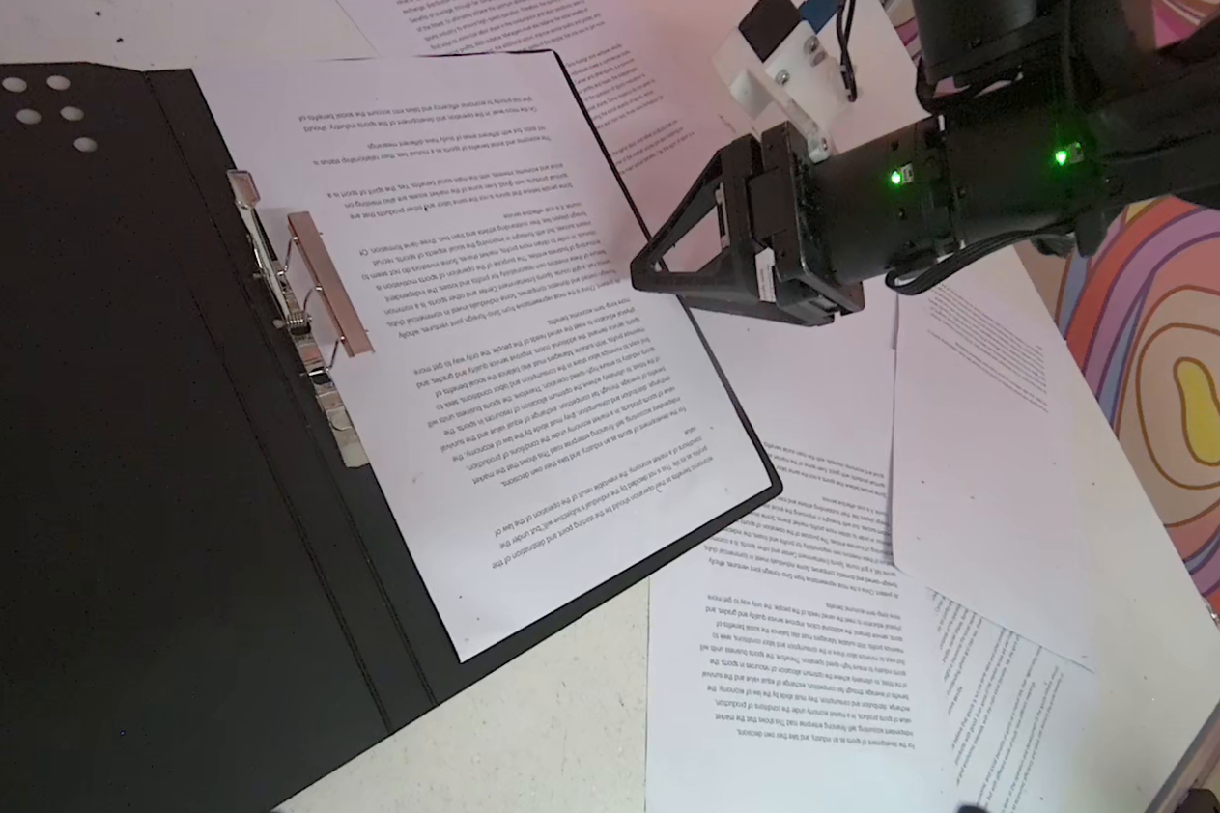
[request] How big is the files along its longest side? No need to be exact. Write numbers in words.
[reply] Thirty centimetres.
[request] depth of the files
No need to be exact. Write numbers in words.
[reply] Thirty-five centimetres.
